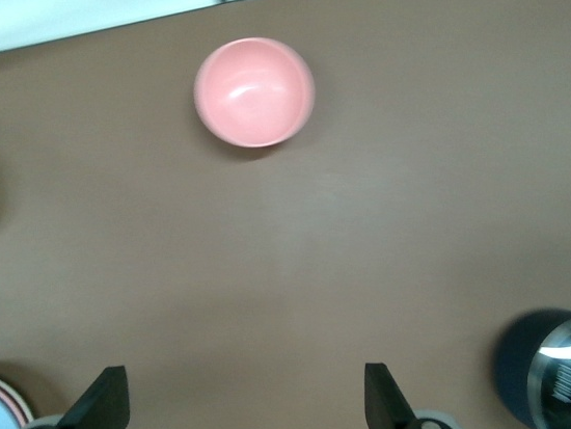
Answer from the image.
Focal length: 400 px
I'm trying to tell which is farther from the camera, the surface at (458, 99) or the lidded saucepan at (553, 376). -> the surface at (458, 99)
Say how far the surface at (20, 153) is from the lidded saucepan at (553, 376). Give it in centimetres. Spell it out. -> seventy centimetres
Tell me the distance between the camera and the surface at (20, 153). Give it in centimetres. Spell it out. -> fifty-one centimetres
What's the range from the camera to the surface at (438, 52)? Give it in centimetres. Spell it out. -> fifty-five centimetres
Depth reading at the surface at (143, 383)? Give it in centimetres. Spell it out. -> fifty centimetres
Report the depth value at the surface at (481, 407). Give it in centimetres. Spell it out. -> fifty-two centimetres
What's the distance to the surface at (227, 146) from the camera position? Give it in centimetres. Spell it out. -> fifty-three centimetres
